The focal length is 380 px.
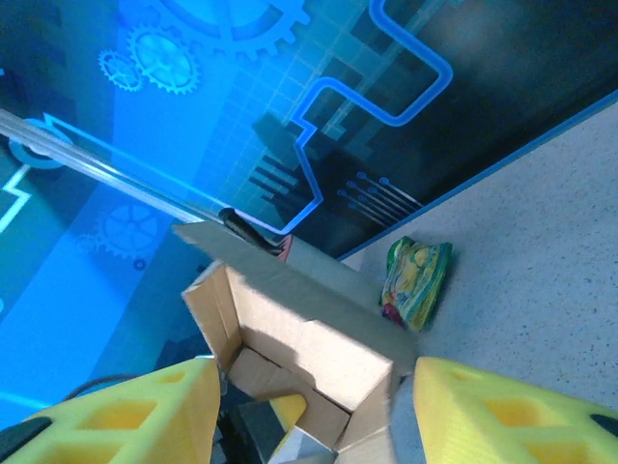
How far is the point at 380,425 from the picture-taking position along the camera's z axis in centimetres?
28.8

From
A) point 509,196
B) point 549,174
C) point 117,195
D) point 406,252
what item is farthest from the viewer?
point 117,195

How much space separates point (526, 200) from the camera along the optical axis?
48.4 centimetres

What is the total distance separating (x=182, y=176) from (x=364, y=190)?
43.0 centimetres

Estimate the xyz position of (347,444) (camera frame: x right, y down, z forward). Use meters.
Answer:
(0.034, 0.195, 0.352)

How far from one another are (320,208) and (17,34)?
2.069 ft

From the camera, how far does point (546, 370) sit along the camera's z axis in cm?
36.3

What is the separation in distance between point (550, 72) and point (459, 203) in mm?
219

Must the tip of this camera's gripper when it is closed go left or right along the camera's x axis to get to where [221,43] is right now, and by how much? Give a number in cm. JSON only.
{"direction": "left", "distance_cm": 13.3}

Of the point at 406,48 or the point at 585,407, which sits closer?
the point at 585,407

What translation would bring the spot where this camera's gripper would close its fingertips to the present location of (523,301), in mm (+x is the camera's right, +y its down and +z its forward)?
(237, 38, 327)

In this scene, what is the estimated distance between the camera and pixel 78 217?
33.85 inches

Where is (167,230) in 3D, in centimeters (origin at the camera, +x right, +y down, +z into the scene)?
(-35.6, -1.3, 94.1)

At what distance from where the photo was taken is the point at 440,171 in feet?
2.12

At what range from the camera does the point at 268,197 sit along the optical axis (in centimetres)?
85.7

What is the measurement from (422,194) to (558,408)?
0.67 meters

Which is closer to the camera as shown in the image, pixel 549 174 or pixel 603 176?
pixel 603 176

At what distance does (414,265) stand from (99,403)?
21.42 inches

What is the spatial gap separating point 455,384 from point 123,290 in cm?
90.1

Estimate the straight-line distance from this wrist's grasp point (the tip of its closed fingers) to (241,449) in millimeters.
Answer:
328

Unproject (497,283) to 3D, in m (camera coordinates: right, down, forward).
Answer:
(0.232, 0.059, 0.465)

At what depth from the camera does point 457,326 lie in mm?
494

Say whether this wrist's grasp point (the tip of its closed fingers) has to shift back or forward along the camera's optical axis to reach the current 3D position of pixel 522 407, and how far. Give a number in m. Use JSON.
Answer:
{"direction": "back", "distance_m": 0.023}

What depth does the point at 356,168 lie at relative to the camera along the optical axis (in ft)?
2.30

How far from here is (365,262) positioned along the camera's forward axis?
82.0 cm

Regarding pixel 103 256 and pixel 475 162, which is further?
pixel 103 256

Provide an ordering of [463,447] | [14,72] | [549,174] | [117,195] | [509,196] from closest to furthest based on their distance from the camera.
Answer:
1. [463,447]
2. [549,174]
3. [509,196]
4. [14,72]
5. [117,195]
